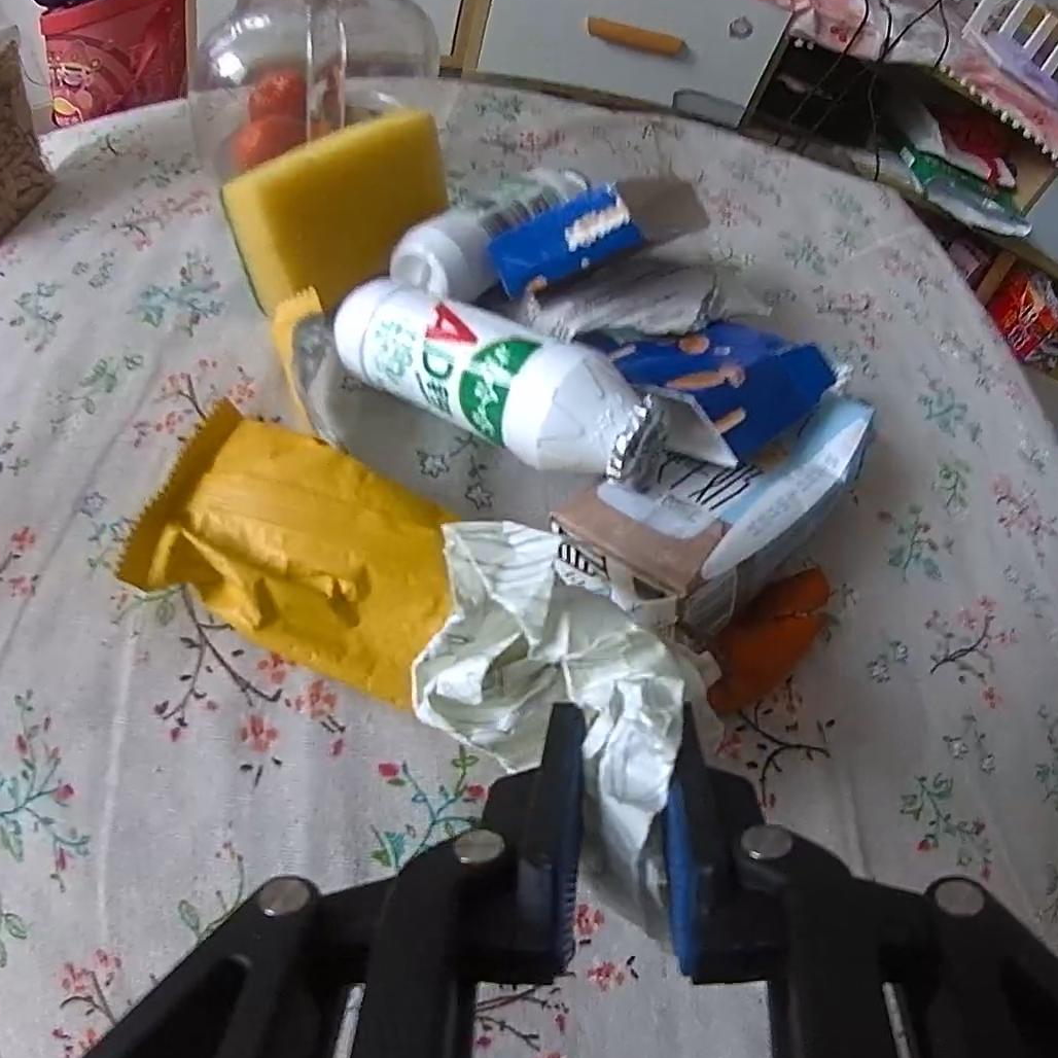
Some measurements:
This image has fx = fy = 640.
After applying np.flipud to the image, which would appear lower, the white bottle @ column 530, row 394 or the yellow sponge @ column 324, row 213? The yellow sponge.
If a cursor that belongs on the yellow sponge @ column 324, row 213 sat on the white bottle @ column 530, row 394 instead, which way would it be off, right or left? Right.
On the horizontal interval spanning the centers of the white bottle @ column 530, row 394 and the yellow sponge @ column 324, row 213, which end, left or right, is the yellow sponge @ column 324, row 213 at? Left.
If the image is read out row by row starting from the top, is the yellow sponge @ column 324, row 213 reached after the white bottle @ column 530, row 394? No.
